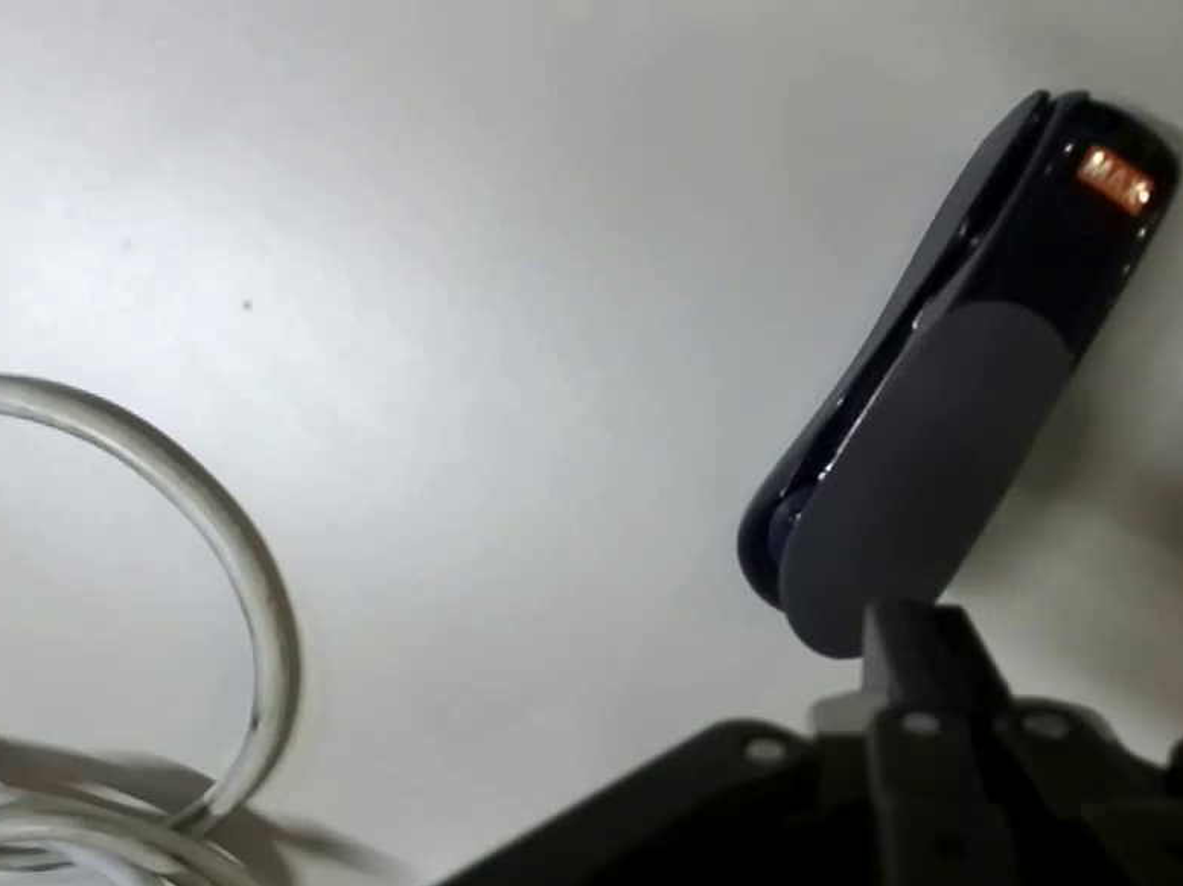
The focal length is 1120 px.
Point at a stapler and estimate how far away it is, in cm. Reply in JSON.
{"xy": [1068, 229], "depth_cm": 22.1}
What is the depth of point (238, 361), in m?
0.28
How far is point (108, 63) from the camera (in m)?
0.26
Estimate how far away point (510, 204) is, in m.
0.27
